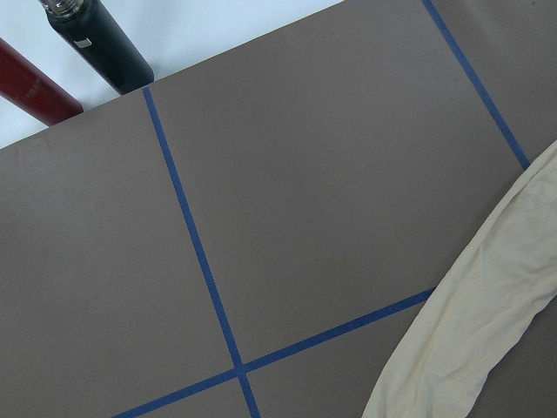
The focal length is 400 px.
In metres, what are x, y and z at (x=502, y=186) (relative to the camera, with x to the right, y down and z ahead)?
(0.263, -0.029, 0.475)

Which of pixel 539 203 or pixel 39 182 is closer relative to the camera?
pixel 539 203

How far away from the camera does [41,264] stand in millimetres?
525

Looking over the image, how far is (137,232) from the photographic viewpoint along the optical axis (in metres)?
0.52

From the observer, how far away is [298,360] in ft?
1.51

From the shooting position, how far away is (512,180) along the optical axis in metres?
0.48

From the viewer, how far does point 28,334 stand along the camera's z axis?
50.5 centimetres

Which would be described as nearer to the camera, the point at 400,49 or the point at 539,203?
the point at 539,203

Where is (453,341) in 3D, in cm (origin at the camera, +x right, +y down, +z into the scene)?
(18.9, 14.1, 43.8)

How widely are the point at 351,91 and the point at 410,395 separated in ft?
1.21

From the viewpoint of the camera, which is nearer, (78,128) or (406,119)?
(406,119)

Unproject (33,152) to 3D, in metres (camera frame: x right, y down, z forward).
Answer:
(-0.344, -0.082, 0.566)

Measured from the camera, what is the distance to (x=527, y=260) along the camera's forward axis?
0.45 metres

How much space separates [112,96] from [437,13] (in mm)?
504

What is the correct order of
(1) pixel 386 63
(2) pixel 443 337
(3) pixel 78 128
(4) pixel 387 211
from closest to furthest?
(2) pixel 443 337, (4) pixel 387 211, (1) pixel 386 63, (3) pixel 78 128

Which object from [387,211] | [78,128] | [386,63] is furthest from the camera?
[78,128]

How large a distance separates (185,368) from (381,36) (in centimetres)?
48.9

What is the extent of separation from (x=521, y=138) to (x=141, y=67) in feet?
1.81

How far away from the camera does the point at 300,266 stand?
48.3 centimetres

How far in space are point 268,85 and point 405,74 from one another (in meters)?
0.18

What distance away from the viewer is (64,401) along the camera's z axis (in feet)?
1.58

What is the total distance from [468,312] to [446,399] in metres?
0.10

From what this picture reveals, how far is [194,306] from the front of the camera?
488 mm
